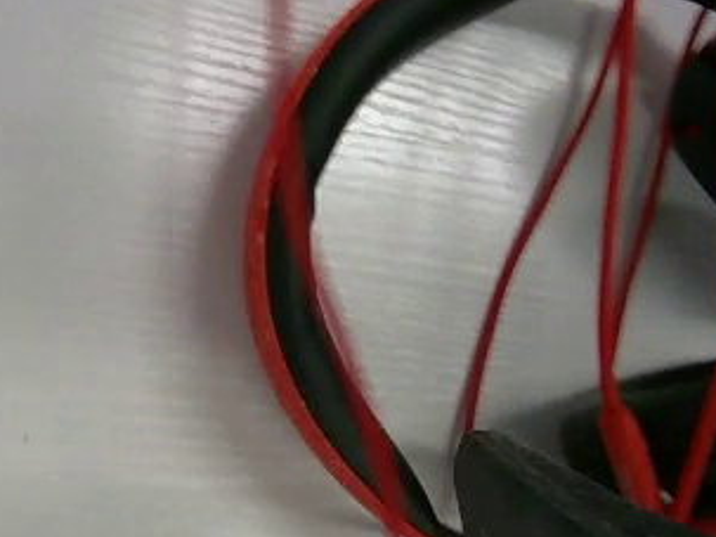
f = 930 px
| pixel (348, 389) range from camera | 8in |
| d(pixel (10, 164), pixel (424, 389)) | 5in |
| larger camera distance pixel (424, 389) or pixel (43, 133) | Pixel (424, 389) |
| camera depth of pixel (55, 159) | 9in |
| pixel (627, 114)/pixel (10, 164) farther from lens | Pixel (627, 114) |
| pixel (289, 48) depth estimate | 10in |
